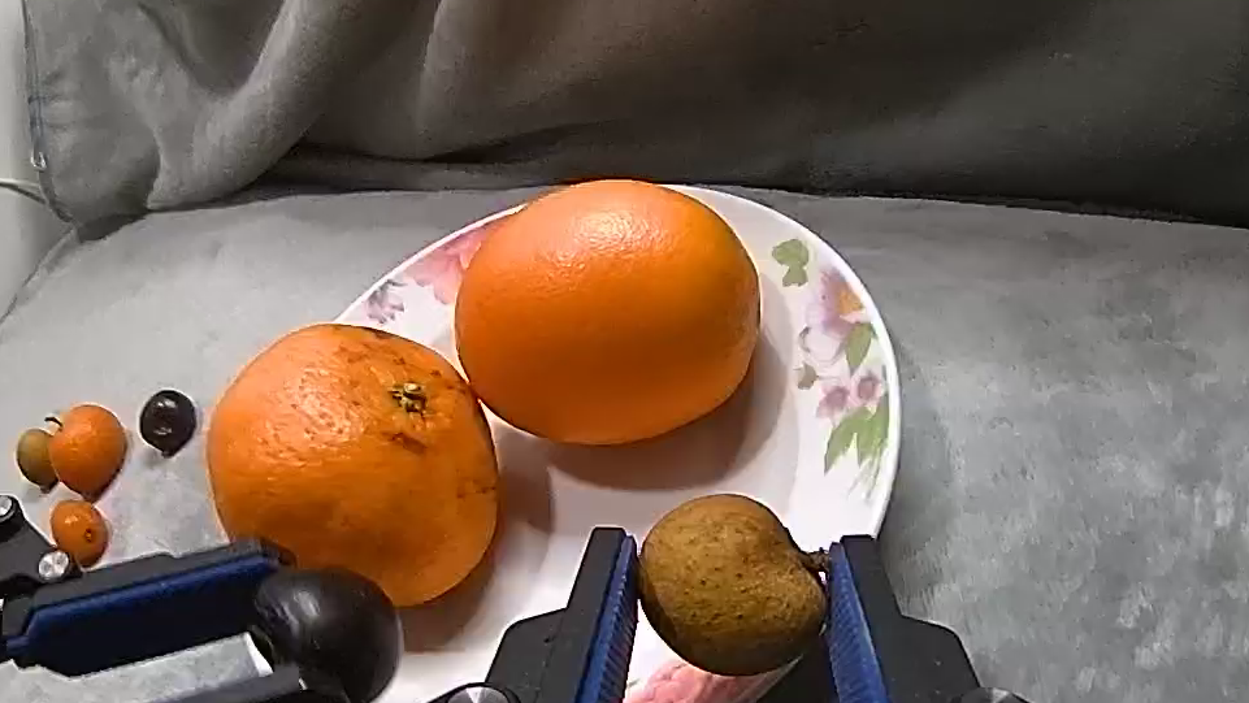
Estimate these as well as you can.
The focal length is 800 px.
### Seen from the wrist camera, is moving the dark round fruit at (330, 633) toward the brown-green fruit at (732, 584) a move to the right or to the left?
Right

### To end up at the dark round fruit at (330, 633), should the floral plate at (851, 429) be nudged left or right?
Left

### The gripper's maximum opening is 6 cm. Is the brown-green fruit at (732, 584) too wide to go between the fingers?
No

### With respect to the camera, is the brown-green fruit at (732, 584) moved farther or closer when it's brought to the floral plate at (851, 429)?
Farther

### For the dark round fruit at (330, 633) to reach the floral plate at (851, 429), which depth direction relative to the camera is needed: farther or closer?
Farther

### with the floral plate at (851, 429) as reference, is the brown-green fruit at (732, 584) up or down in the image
Down

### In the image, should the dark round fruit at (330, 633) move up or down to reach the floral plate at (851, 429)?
Up

